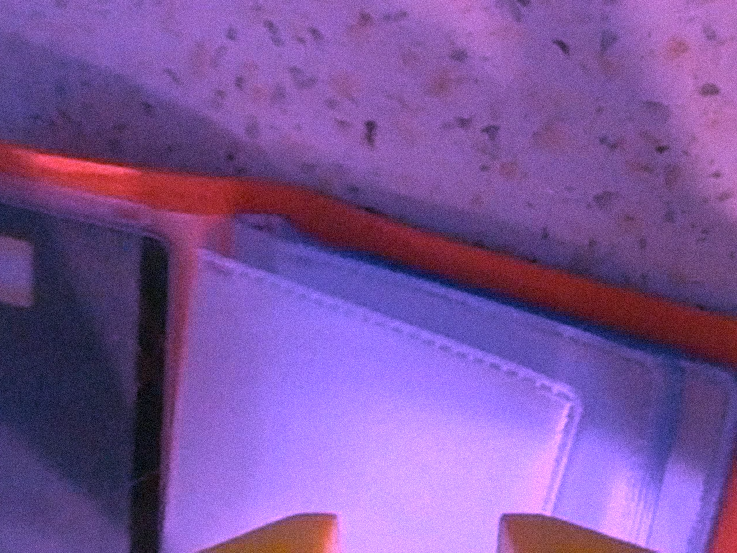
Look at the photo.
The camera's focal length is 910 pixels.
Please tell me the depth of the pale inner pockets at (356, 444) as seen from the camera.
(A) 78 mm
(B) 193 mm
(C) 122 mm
(C)
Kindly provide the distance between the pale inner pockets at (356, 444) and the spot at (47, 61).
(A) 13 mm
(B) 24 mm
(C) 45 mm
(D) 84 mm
(D)
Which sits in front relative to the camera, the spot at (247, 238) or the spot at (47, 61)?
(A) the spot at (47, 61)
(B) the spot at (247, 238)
(B)
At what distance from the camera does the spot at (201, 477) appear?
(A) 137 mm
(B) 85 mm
(A)
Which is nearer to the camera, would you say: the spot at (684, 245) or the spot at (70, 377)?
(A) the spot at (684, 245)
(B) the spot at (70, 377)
(A)
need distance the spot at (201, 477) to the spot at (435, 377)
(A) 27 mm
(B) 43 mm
(B)
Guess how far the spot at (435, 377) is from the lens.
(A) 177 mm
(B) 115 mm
(B)
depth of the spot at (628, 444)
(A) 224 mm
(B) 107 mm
(B)
